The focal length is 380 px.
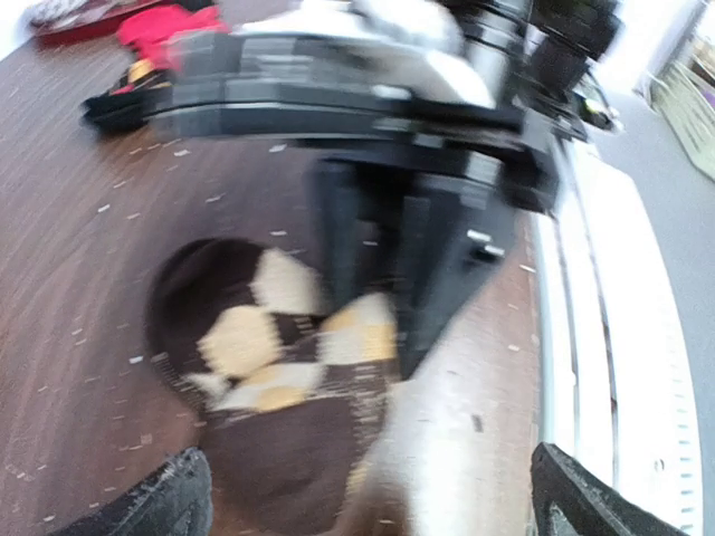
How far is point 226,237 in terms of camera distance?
0.200m

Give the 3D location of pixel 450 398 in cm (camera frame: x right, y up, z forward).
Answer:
(4.0, -5.7, 17.0)

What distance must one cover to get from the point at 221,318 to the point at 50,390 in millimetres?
104

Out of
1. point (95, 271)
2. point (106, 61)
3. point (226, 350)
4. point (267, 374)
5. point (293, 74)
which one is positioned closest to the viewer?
point (293, 74)

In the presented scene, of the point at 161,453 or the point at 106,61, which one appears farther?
the point at 106,61

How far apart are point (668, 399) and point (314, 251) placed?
0.797 feet

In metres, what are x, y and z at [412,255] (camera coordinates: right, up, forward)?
(0.015, 0.008, 0.122)

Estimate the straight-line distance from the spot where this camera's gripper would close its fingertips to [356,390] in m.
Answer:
0.033

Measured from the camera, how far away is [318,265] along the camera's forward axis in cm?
19.9

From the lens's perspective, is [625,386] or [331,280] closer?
[331,280]

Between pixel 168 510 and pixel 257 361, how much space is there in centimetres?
8.1

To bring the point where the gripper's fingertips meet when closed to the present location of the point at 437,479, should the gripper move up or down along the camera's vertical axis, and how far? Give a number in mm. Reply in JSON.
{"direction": "down", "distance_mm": 37}

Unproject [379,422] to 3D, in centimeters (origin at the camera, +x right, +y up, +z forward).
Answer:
(0.4, -5.0, 12.5)

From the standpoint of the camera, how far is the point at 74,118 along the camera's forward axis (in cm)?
24.2

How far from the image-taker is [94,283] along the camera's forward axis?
170 mm

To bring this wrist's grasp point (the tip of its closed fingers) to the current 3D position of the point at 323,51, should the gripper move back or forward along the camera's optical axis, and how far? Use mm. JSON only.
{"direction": "back", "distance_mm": 23}

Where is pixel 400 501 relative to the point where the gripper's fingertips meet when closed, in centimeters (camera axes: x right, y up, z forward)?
(1.3, -4.3, 4.8)

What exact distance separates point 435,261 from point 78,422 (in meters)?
0.173

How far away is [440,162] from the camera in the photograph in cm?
11.3

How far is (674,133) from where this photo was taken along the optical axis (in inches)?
16.97

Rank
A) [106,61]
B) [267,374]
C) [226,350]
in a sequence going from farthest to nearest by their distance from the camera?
[106,61]
[226,350]
[267,374]

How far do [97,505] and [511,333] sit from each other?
0.224 metres

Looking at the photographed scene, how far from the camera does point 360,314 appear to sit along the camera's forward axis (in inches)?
5.48

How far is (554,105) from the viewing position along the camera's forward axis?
0.345 m

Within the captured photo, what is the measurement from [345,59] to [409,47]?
20 mm

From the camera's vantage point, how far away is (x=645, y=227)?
0.884ft
